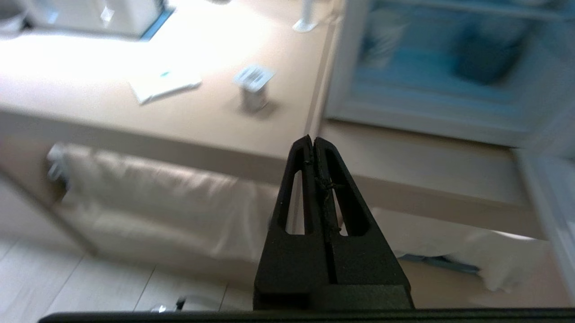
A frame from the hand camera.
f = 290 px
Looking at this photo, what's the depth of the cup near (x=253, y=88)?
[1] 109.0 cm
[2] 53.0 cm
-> [2] 53.0 cm
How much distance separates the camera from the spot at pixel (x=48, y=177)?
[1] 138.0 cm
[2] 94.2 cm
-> [2] 94.2 cm
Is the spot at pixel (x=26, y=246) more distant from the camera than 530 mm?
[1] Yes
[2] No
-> [1] Yes
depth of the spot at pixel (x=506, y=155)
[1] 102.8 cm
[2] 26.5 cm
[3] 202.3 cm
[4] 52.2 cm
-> [4] 52.2 cm
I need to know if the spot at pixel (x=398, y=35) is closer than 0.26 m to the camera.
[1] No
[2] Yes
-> [1] No
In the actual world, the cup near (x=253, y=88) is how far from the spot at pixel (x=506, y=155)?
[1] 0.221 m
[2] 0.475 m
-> [2] 0.475 m
